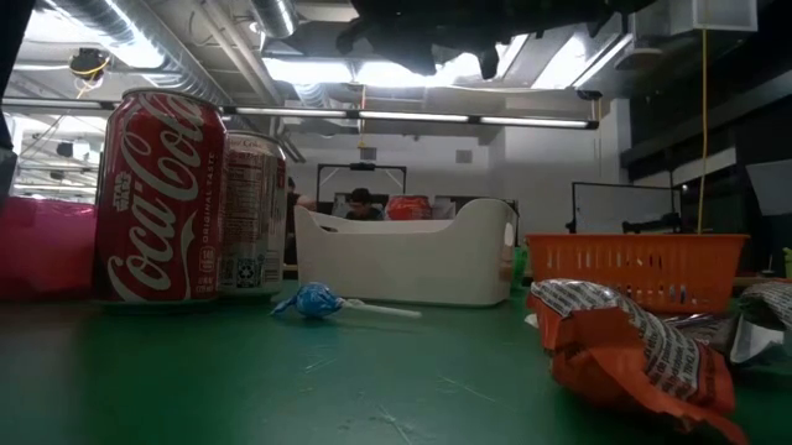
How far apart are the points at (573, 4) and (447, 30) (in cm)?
15.0
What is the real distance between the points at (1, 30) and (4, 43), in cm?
1.2
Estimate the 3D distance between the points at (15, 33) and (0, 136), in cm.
10.4
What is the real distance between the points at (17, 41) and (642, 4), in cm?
68.8
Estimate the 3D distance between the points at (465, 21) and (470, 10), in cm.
1.4
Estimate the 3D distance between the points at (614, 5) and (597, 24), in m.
0.042
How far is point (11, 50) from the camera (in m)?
0.401
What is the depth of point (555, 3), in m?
0.474
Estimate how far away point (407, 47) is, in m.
0.461
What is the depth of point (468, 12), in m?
0.468
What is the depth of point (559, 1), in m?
0.474
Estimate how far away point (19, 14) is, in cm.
40.0
